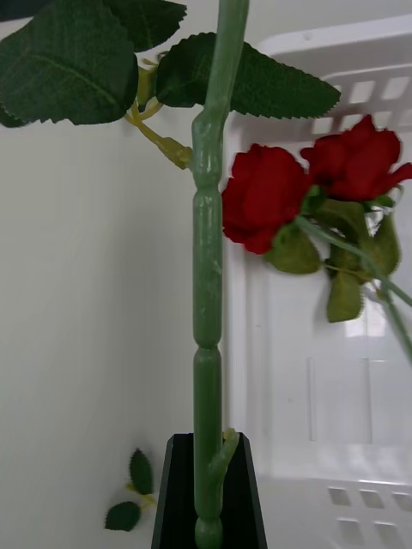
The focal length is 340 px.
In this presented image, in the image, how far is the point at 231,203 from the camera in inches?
9.81

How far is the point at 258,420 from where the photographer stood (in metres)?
0.310

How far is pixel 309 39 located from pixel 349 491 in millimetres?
353

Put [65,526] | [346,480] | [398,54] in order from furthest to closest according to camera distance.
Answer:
1. [65,526]
2. [346,480]
3. [398,54]

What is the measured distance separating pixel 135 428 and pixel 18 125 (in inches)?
14.93

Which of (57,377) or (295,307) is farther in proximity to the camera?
(57,377)

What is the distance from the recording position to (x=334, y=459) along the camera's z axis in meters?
0.296

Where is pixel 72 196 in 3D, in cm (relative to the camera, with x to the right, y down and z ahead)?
(-14.8, -9.0, 38.5)

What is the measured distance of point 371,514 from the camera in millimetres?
255

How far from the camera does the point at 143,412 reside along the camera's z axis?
1.124 ft

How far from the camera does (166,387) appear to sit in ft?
1.117

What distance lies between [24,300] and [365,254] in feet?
1.165

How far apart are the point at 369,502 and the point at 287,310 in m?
0.167

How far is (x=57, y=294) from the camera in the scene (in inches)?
14.77

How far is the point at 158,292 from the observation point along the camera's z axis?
1.157 ft

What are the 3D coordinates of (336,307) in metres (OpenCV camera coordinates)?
(0.112, 0.027, 0.281)

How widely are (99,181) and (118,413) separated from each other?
0.253 metres

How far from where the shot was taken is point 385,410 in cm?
29.2

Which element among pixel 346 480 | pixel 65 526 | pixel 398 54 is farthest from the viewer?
pixel 65 526

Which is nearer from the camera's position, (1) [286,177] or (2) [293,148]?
(1) [286,177]

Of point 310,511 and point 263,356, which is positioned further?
point 263,356

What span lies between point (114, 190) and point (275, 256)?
0.652 feet

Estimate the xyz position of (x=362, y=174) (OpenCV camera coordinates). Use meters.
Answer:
(0.122, -0.077, 0.254)
